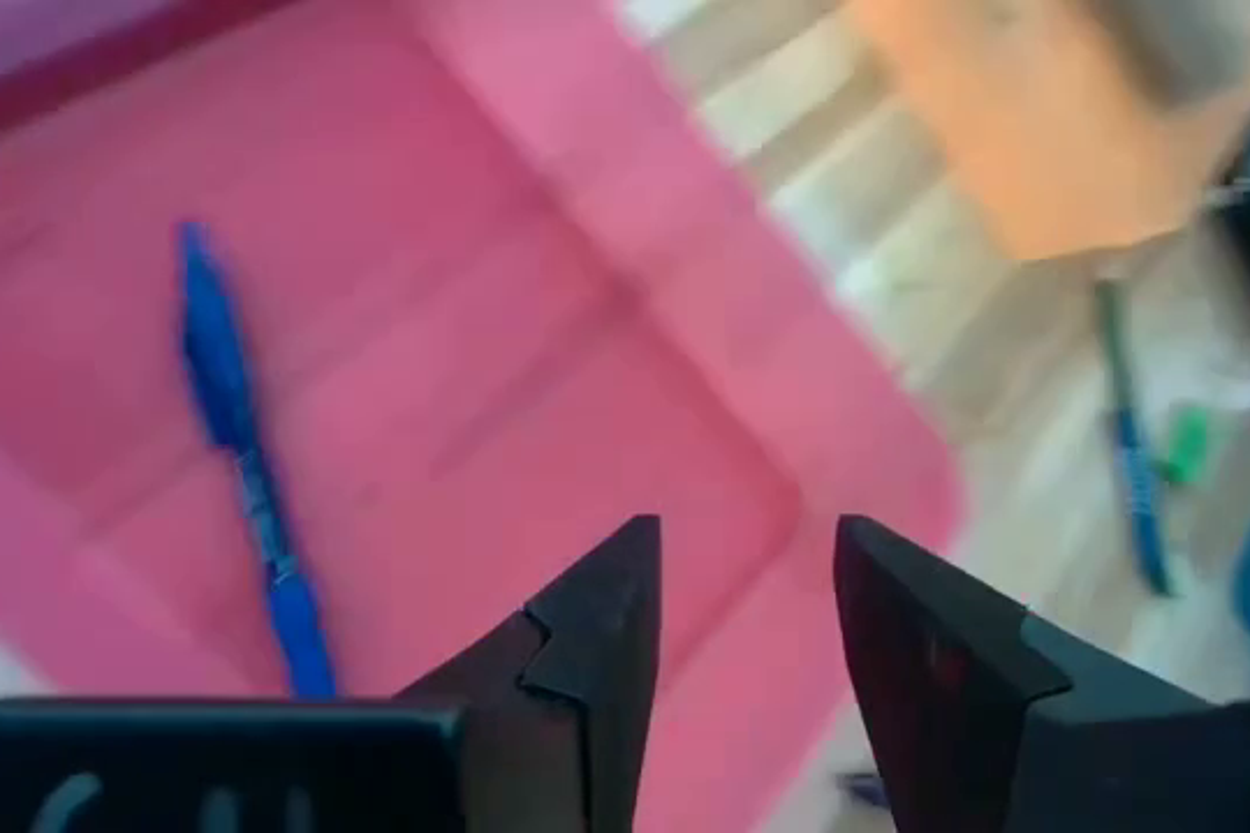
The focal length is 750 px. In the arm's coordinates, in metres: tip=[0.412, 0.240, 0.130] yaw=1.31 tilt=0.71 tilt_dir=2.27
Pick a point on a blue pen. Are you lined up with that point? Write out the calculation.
Blue pen: at (241, 463)
Going straight down, the gripper lands at: (527, 574)
Offset right in the picture ≈ -0.080 m
Offset up in the picture ≈ 0.028 m
Picture right, in the arm's axes = (cos(yaw), sin(yaw)) = (cos(1.31), sin(1.31)) = (0.258, 0.966)
Picture up, in the arm's axes = (-sin(yaw), cos(yaw)) = (-0.966, 0.258)
Move = offset right × picture right + offset up × picture up = -0.080 × (0.258, 0.966) + 0.028 × (-0.966, 0.258) = (-0.048, -0.070) m
New position = tip + move = (0.412, 0.240) + (-0.048, -0.070) = (0.364, 0.170) m
Length of the move = √((-0.048)² + (-0.070)²) = 0.085 m
Lined up (within 0.02 m)? 0.085 ≥ 0.02, so no
